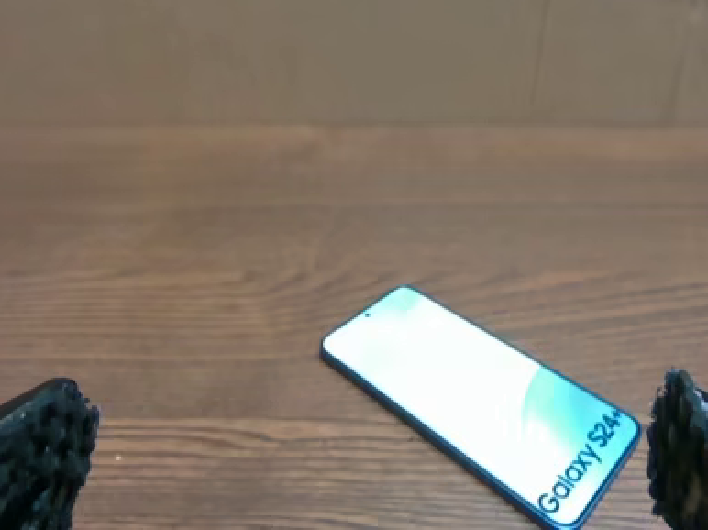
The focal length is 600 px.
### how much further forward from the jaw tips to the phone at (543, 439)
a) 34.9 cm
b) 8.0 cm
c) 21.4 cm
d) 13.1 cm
d

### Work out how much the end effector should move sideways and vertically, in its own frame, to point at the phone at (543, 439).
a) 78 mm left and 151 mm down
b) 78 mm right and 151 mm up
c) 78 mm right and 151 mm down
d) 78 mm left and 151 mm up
c

